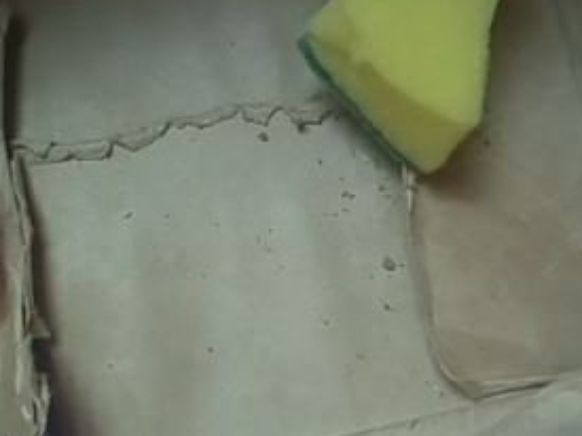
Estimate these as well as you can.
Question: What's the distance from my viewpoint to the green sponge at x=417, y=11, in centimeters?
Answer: roughly 16.7 centimeters

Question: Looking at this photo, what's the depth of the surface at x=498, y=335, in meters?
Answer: roughly 0.184 meters

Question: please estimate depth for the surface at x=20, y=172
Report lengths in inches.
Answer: roughly 7.4 inches

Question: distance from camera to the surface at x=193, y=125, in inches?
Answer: roughly 7.8 inches

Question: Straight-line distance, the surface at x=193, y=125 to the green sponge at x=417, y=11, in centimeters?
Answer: roughly 6.7 centimeters

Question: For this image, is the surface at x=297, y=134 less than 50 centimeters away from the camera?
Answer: yes

